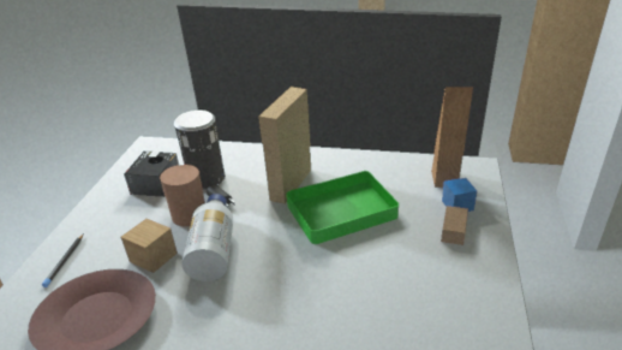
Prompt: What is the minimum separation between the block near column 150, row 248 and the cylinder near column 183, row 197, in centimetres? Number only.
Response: 5

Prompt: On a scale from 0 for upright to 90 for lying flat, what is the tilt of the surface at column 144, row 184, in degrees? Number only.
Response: 0

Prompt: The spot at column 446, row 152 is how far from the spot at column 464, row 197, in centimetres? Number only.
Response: 9

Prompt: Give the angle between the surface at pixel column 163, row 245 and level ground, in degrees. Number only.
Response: 90

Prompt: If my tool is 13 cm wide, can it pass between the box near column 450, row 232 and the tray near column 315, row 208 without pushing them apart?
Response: no

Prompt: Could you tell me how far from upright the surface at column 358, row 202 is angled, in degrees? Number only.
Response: 90

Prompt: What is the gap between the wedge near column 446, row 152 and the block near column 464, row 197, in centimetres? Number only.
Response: 3

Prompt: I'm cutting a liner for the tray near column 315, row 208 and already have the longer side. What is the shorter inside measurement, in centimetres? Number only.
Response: 11

